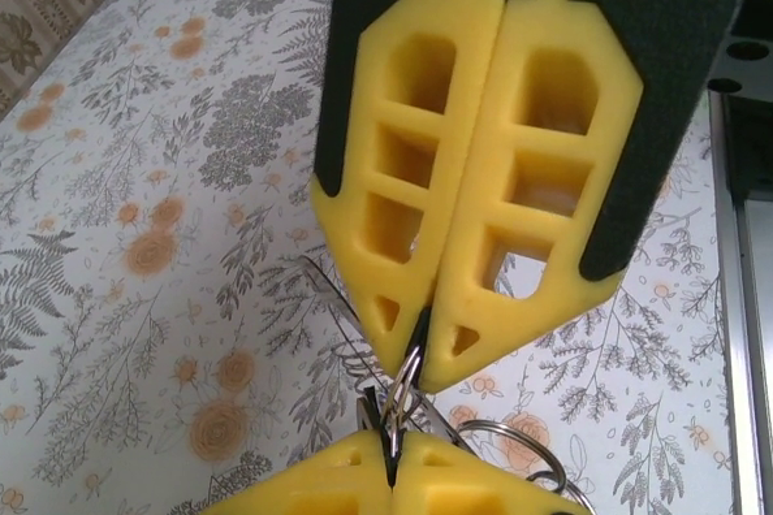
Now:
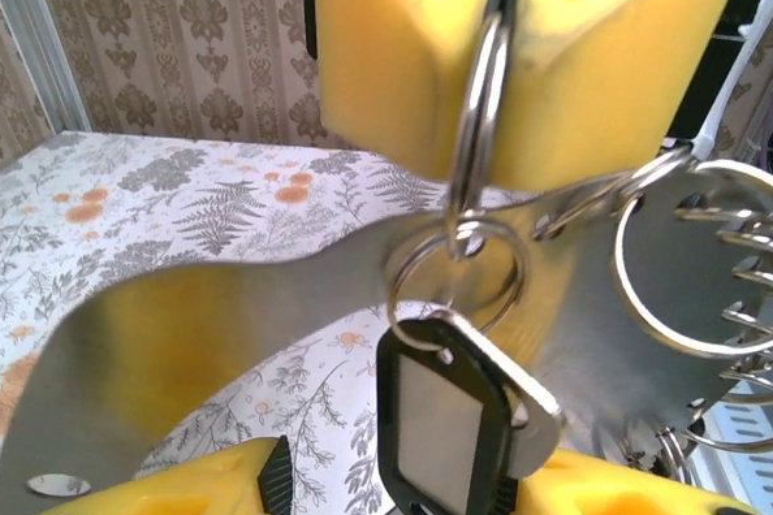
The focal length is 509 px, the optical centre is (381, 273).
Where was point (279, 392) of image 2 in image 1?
hidden
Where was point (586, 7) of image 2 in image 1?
moved
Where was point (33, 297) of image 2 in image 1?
[159, 141]
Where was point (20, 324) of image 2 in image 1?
[153, 169]
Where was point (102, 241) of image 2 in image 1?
[208, 78]
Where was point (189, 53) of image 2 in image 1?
out of view
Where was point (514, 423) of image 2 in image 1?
moved
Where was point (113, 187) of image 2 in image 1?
[209, 15]
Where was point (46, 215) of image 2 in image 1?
[152, 52]
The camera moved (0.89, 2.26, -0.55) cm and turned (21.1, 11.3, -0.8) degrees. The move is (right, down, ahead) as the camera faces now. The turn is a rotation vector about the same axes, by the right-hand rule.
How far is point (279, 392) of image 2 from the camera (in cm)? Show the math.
In image 1: hidden, so can't triangulate
Depth ≈ 38.6 cm
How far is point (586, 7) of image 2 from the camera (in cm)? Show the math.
In image 1: it moved, so can't triangulate
Depth ≈ 4.7 cm
